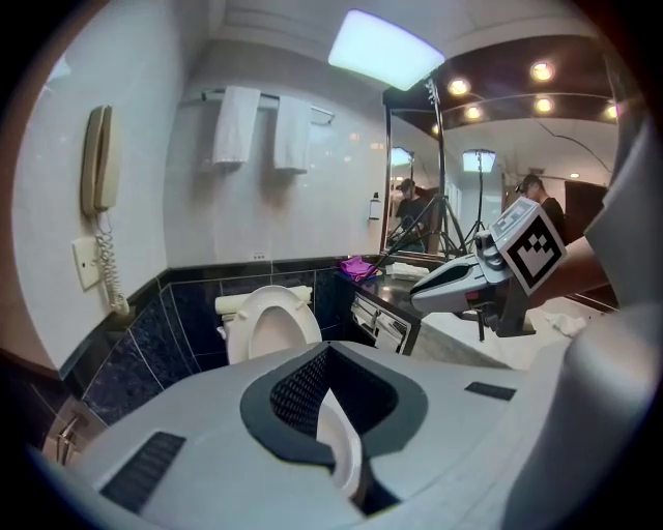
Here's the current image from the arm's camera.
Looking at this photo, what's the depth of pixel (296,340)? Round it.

23 inches

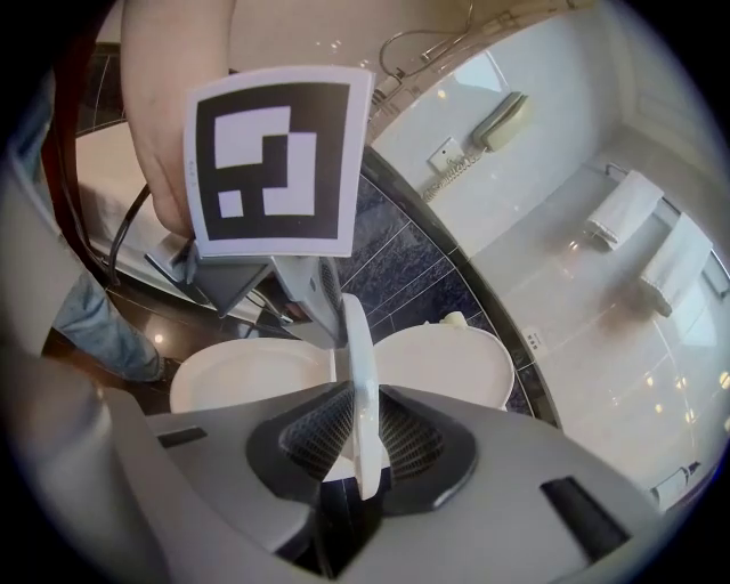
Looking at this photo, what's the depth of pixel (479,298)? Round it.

23 inches

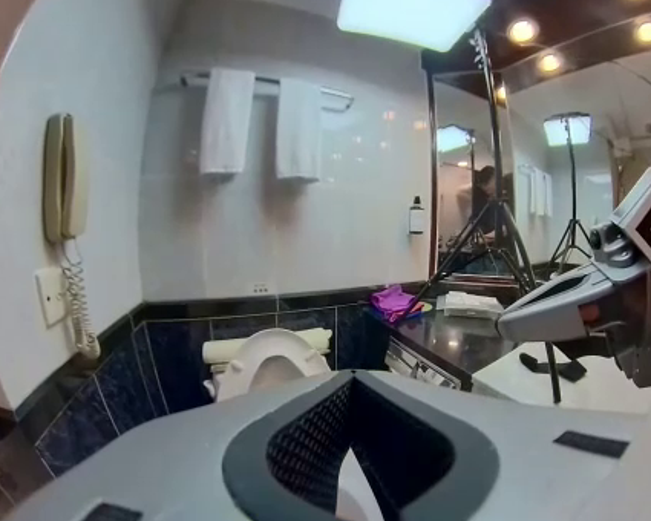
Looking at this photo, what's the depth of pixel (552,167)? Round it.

39 inches

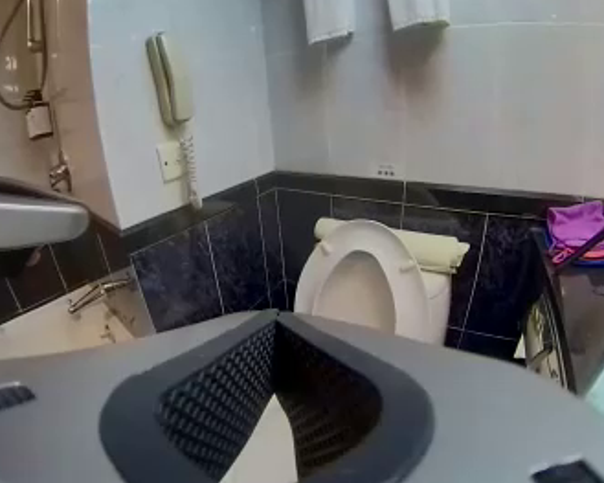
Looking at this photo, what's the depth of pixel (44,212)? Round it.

6 inches

